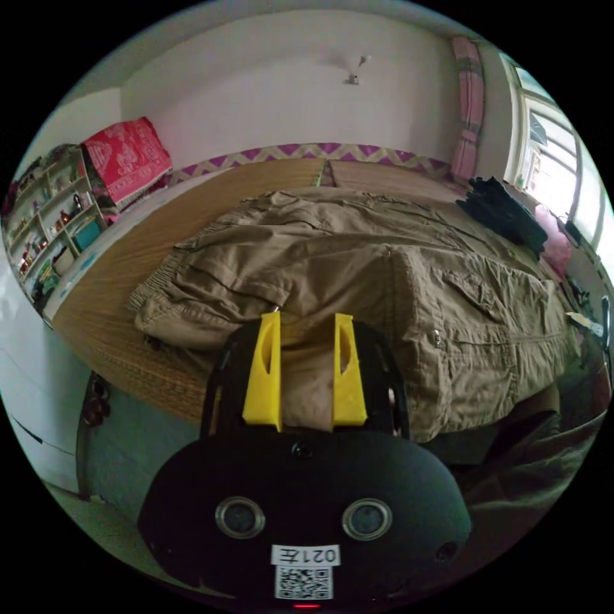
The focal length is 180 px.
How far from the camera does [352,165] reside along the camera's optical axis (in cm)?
120.5

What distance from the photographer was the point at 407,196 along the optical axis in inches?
28.38

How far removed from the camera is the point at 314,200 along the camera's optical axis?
1.904 ft

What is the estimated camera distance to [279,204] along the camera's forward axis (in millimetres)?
524

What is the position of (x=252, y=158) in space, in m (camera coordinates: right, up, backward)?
(-0.656, 1.720, -1.500)

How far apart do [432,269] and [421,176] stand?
163.8 cm

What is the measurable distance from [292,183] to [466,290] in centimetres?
88.7

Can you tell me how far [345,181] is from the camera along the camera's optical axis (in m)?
0.804

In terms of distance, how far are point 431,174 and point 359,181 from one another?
60.82 inches

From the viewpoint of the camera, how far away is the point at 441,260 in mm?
362

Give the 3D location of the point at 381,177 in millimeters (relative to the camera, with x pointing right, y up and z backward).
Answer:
(471, 911, -957)

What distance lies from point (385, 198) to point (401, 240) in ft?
1.280

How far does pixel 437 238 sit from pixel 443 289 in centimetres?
23.3

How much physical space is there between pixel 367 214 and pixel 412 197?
46.4 cm

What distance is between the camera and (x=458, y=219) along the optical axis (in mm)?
587

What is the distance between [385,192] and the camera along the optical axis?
0.717 m

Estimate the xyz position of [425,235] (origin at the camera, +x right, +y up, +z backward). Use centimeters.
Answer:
(34.3, 23.5, -45.2)

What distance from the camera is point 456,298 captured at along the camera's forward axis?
0.315 meters
